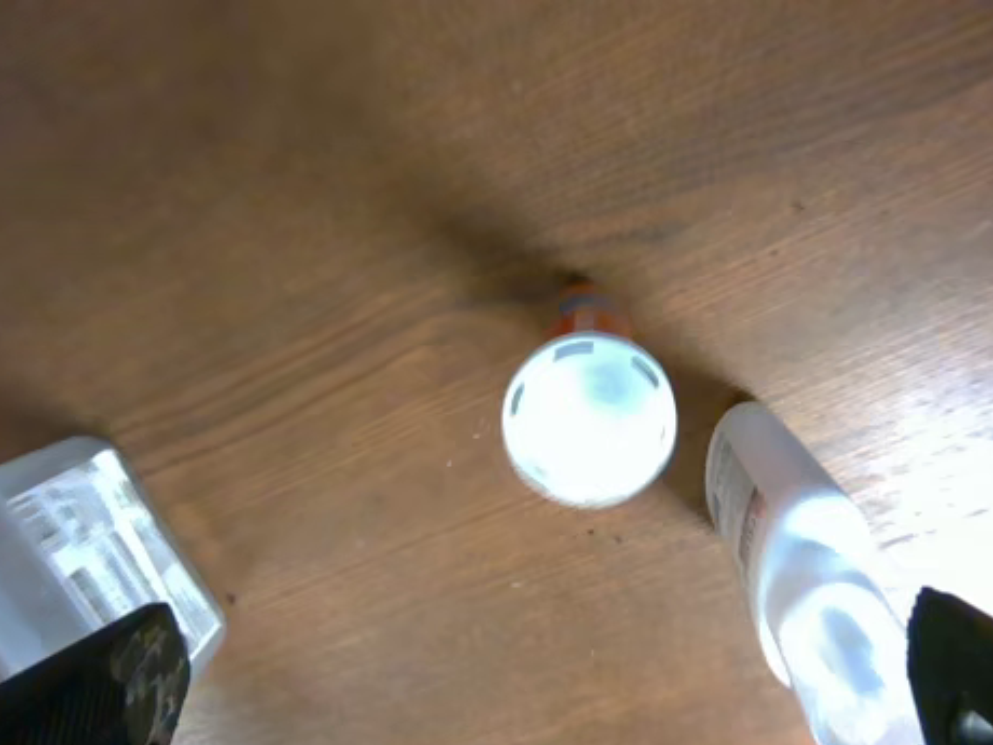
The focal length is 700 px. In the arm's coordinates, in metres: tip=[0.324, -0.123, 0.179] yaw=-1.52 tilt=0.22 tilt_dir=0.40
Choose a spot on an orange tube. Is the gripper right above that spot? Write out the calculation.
Orange tube: at (588, 417)
Where the gripper would land: (537, 504)
Error right in the picture ~ 0.010 m
Error up in the picture ~ 0.020 m
Picture right, in the arm's axes = (cos(yaw), sin(yaw)) = (cos(-1.52), sin(-1.52)) = (0.051, -0.999)
Picture up, in the arm's axes = (-sin(yaw), cos(yaw)) = (0.999, 0.051)
Move = error right * picture right + error up * picture up = 0.010 * (0.051, -0.999) + 0.020 * (0.999, 0.051) = (0.020, -0.009) m
Target = tip + move = (0.324, -0.123) + (0.020, -0.009) = (0.344, -0.132) m
Length of the move = sqrt(0.020**2 + (-0.009)**2) = 0.022 m
Lined up (within 0.02 m)? 0.022 >= 0.02, so no
